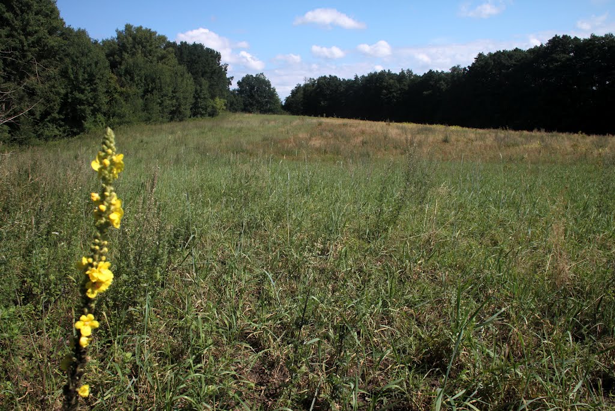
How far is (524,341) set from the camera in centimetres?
232

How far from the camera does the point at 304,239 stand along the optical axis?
139 inches

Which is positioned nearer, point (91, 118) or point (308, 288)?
point (308, 288)

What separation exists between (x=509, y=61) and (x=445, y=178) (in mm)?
49672

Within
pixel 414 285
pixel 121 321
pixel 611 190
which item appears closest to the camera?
pixel 121 321

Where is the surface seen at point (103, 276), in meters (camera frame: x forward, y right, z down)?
(1.18, -0.68, 0.23)

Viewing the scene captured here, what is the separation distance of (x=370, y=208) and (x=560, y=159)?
11.1m

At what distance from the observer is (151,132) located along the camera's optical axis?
22719 millimetres

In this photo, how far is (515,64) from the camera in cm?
4578

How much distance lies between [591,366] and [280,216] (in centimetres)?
296

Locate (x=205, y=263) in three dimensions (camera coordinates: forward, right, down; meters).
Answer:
(3.00, -0.86, 0.49)

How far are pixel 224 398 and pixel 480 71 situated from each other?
57332mm

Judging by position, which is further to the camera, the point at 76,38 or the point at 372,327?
the point at 76,38

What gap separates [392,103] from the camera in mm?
64375

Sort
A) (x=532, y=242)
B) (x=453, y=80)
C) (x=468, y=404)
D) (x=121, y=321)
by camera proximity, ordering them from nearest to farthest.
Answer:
(x=468, y=404), (x=121, y=321), (x=532, y=242), (x=453, y=80)

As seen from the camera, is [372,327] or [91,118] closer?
[372,327]

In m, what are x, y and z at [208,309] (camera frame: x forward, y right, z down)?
(2.53, -0.70, 0.74)

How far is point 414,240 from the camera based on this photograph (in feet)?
11.9

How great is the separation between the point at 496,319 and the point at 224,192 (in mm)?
3700

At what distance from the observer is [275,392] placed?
2.05 metres

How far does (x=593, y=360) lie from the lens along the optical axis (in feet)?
6.72

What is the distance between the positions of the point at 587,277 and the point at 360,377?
7.40 ft

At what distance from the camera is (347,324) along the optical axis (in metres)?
2.31
